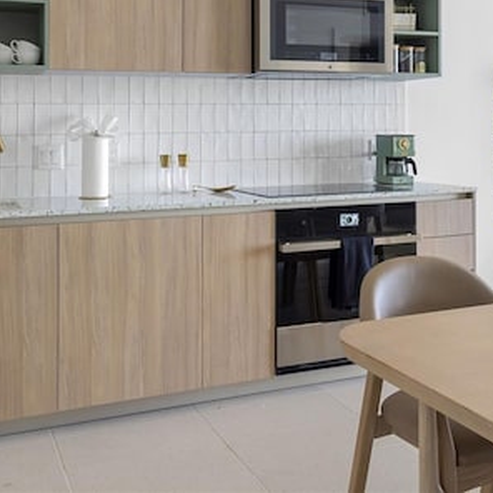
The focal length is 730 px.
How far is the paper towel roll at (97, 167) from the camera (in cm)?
331.6
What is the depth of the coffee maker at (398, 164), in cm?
388.5
